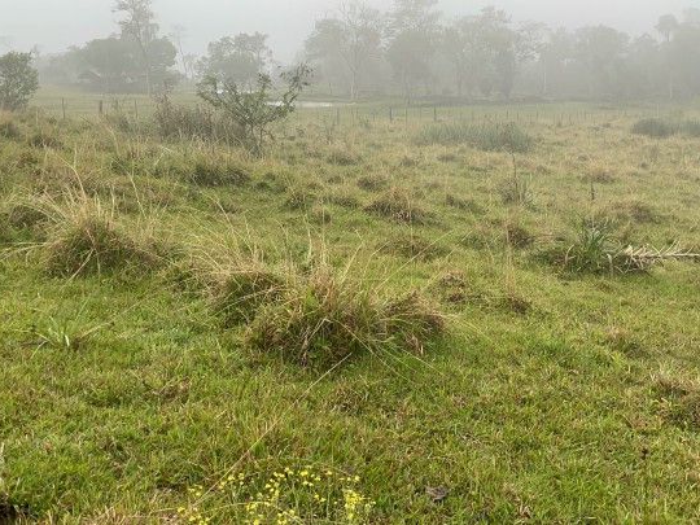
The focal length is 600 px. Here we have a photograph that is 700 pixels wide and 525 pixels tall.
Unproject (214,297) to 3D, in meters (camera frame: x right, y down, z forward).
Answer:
(-1.24, 0.32, 5.53)

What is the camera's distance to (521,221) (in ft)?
36.2

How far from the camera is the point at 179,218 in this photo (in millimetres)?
8577

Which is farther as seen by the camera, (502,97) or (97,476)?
(502,97)

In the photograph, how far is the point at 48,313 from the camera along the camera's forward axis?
509 centimetres

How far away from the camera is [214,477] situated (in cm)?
331

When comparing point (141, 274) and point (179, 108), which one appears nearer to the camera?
point (141, 274)

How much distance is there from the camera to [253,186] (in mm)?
11435

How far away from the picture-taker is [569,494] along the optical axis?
349 centimetres

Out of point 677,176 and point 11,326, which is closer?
point 11,326

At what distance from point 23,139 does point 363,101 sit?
151 ft

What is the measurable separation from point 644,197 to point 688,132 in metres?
18.8

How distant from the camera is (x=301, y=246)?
26.5 ft

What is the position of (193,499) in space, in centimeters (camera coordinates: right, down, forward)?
(-80, 122, 311)

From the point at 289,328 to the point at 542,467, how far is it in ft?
7.01

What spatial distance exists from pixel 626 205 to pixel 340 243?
697cm

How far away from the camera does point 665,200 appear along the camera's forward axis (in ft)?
47.7

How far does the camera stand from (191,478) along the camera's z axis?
3305 millimetres

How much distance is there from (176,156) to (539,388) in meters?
9.18

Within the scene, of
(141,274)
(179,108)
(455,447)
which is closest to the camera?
(455,447)

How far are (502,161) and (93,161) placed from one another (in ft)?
40.7

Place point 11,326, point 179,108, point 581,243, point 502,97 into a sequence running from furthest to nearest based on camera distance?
point 502,97, point 179,108, point 581,243, point 11,326

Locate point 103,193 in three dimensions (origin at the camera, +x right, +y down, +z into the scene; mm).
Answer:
(-3660, -1018, 8979)
